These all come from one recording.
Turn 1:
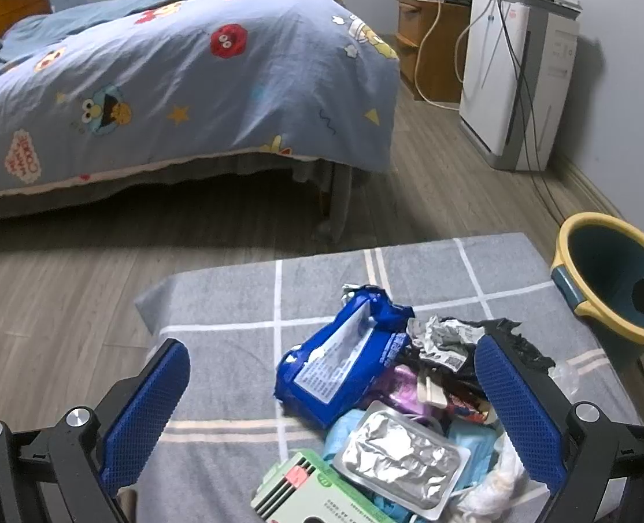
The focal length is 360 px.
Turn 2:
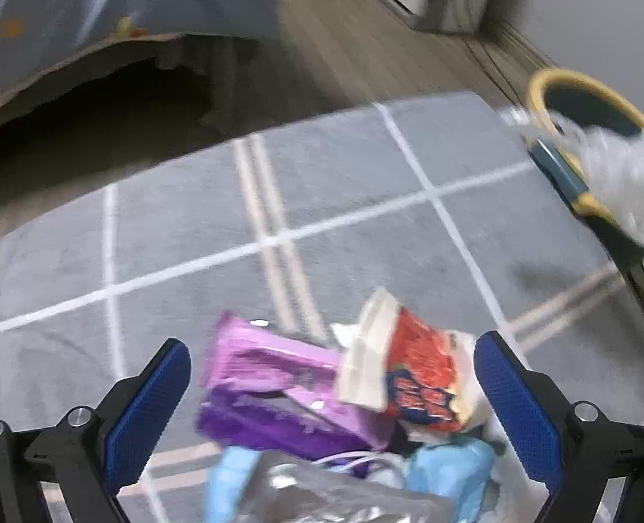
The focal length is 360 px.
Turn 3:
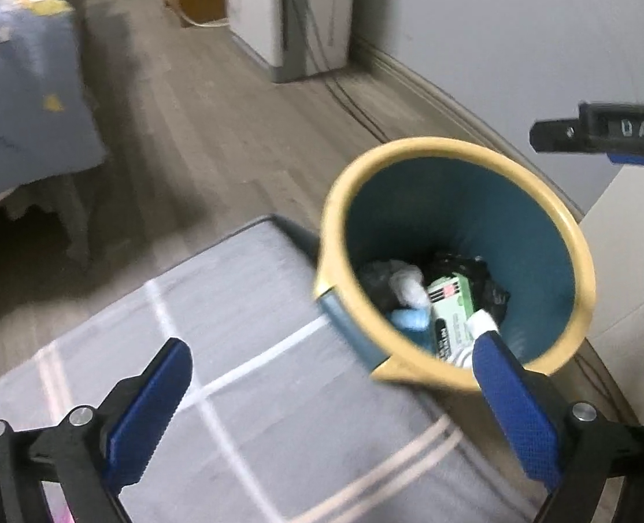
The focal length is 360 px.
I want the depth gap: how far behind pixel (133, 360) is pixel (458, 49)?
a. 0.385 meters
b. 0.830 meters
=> a.
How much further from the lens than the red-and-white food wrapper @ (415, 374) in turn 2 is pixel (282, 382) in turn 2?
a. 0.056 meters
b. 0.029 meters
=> b.
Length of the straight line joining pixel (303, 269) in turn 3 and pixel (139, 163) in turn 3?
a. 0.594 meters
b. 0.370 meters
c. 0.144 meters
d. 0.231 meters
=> a.
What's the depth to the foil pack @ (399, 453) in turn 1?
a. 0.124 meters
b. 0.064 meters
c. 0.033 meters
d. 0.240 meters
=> d.
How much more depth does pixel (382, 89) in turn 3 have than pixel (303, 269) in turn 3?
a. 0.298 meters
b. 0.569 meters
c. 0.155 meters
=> b.
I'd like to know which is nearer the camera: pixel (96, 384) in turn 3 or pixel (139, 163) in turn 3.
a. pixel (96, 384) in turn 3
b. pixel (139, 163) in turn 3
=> a.
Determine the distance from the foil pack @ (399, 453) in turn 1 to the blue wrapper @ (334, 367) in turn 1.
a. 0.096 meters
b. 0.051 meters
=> a.
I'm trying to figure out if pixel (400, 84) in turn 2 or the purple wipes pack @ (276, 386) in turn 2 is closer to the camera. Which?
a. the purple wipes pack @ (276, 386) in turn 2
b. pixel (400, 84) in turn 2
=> a.
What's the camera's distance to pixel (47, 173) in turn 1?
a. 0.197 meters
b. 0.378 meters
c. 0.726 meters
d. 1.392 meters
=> c.
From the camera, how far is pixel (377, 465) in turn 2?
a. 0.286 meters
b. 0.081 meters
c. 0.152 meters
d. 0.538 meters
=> c.
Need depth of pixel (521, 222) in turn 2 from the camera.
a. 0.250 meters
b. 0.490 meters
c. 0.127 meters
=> a.
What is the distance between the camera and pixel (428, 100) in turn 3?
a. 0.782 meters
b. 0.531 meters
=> a.
